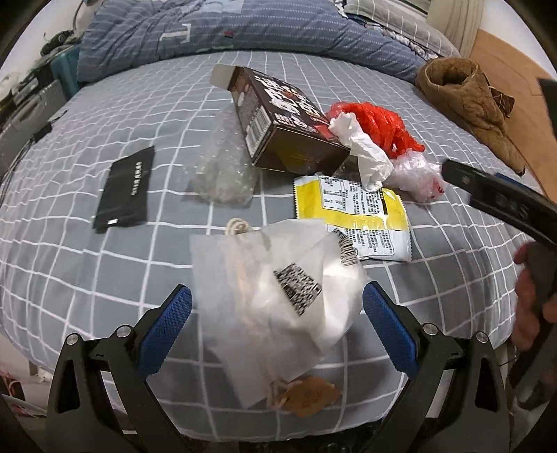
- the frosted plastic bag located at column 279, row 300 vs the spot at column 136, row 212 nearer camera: The frosted plastic bag located at column 279, row 300.
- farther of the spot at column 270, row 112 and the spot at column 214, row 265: The spot at column 270, row 112.
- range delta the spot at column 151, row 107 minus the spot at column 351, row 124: 13 centimetres.
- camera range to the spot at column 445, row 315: 13 centimetres.
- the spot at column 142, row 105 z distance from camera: 30 centimetres.
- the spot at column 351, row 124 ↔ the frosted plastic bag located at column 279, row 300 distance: 15 centimetres.
